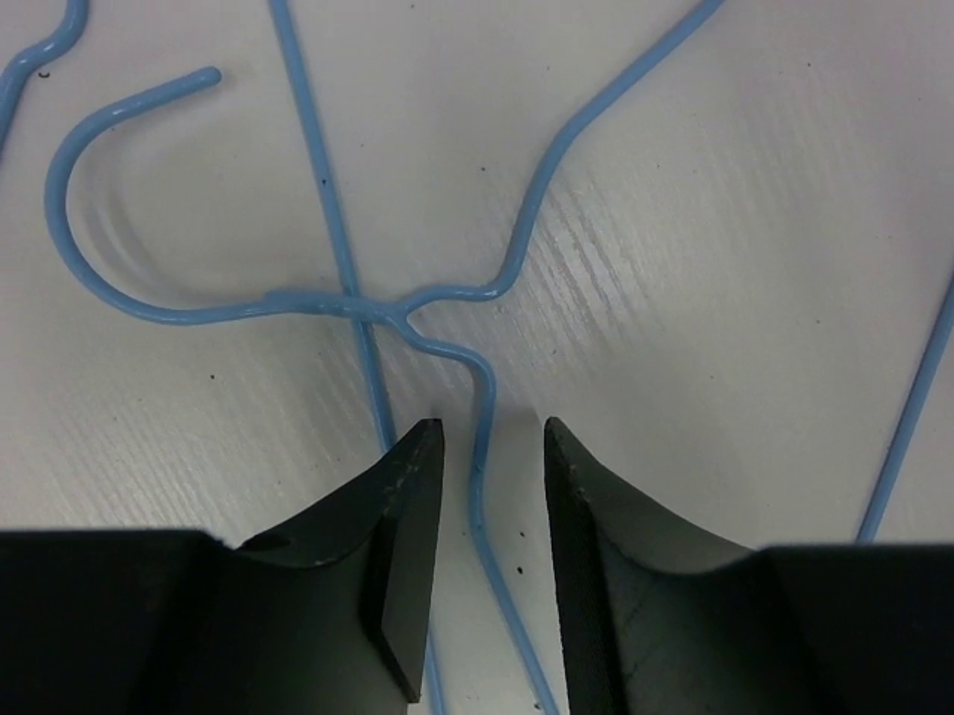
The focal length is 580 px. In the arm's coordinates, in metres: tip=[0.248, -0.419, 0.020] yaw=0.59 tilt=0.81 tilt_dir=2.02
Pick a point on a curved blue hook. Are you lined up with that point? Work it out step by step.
Curved blue hook: at (27, 60)
Going straight down, the gripper lands at: (486, 431)
Gap right in the picture ≈ -0.104 m
Gap up in the picture ≈ 0.088 m
Picture right, in the arm's axes = (cos(yaw), sin(yaw)) = (cos(0.59), sin(0.59)) = (0.831, 0.556)
Picture up, in the arm's axes = (-sin(yaw), cos(yaw)) = (-0.556, 0.831)
Move = gap right * picture right + gap up * picture up = -0.104 * (0.831, 0.556) + 0.088 * (-0.556, 0.831) = (-0.135, 0.015) m
New position = tip + move = (0.248, -0.419) + (-0.135, 0.015) = (0.113, -0.404) m
Length of the move = sqrt((-0.135)^2 + 0.015^2) = 0.136 m
Lined up (within 0.02 m)? 0.136 >= 0.02, so no
